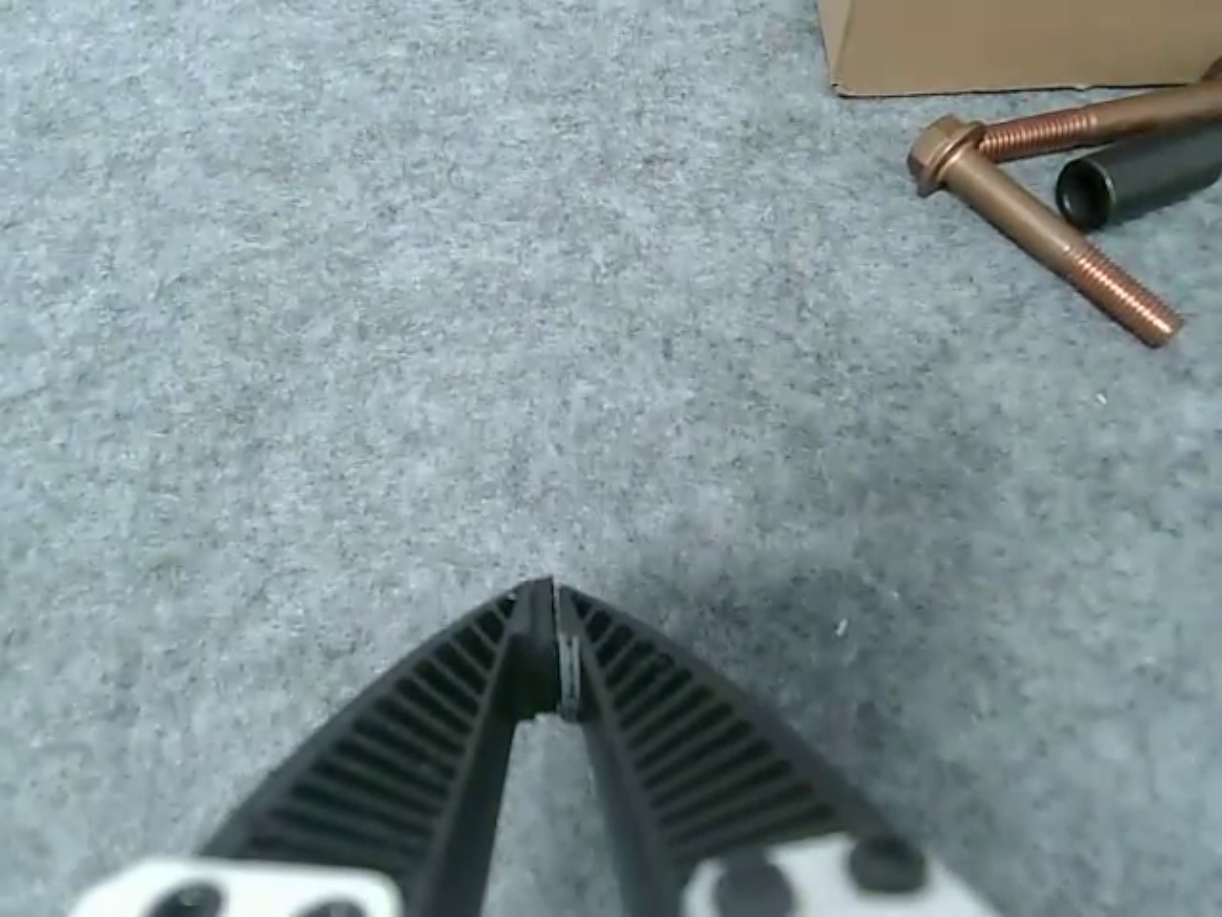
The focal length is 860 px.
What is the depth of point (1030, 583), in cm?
17.4
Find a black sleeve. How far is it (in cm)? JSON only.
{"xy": [1137, 176], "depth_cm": 20.2}
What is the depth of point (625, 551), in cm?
18.1
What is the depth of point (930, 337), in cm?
20.2
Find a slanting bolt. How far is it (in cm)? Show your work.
Location: (1041, 230)
Edges: (919, 138), (1159, 298)
Size in the image = sqrt((1159 - 919)**2 + (298 - 138)**2) = 288 px
Actual size ~ 6.7 cm
Distance = focal length * actual size / size in the image = 860 * 6.7 / 288 = 20.0 cm
